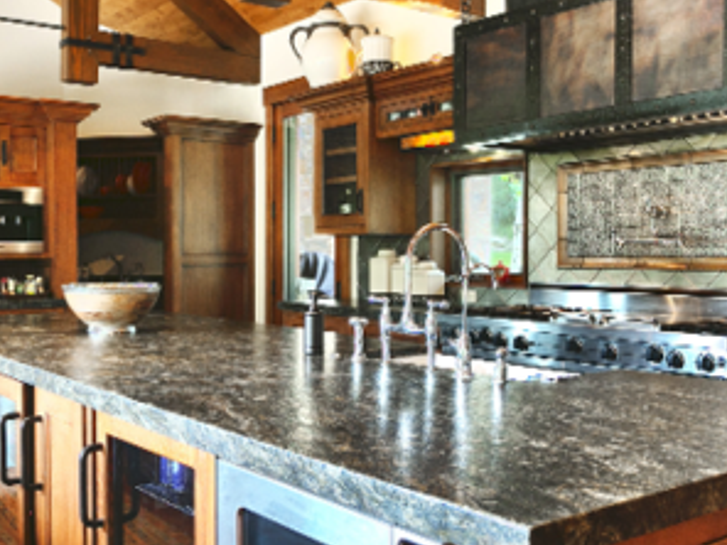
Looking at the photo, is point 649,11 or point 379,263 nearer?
point 649,11

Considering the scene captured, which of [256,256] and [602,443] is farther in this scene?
[256,256]

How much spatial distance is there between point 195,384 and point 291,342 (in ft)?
2.95

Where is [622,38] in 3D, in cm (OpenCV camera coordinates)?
(106, -98, 384)

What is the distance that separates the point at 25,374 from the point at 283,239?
4.47 meters

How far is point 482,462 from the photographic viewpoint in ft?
4.22

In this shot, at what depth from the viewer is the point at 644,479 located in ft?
4.05

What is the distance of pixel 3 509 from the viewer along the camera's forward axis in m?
2.61

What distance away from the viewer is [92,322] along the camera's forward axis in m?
3.05

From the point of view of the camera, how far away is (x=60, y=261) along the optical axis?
6021mm

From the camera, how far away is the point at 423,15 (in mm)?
5706

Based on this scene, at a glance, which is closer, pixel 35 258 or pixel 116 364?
pixel 116 364

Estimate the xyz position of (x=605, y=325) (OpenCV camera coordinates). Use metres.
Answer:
(1.02, 0.23, 3.94)

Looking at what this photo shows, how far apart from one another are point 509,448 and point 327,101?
4706 millimetres

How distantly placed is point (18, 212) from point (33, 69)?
90.2 inches

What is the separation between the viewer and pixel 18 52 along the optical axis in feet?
25.0

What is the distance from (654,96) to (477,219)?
5.92ft

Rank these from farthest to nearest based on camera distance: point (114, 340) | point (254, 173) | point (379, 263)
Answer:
point (254, 173), point (379, 263), point (114, 340)

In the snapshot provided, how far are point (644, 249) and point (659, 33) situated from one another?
3.65ft

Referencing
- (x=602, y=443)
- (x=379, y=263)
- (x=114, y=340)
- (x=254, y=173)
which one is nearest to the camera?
(x=602, y=443)

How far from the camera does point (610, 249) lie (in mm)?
4553

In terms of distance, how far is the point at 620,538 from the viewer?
111cm

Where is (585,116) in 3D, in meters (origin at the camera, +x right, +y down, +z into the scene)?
(0.94, -0.68, 3.96)
